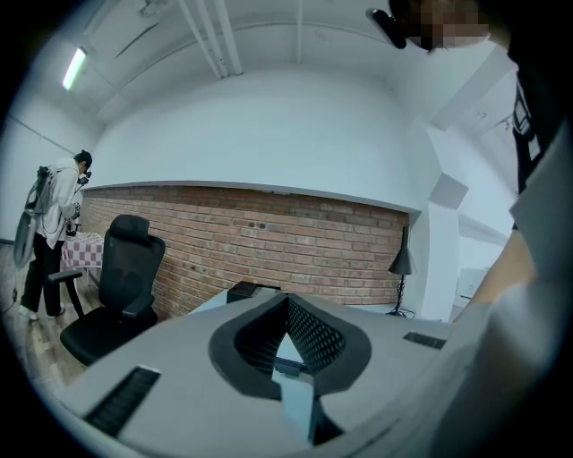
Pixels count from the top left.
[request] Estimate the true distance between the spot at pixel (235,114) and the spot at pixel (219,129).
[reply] ~17.6 cm
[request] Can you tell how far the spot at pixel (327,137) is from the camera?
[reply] ~75.4 cm
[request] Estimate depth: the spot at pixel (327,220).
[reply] ~82.0 cm
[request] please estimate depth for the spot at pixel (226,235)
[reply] ~82.5 cm
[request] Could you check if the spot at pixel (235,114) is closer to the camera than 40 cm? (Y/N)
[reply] N
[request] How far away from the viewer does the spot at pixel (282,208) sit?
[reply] ~83.8 cm
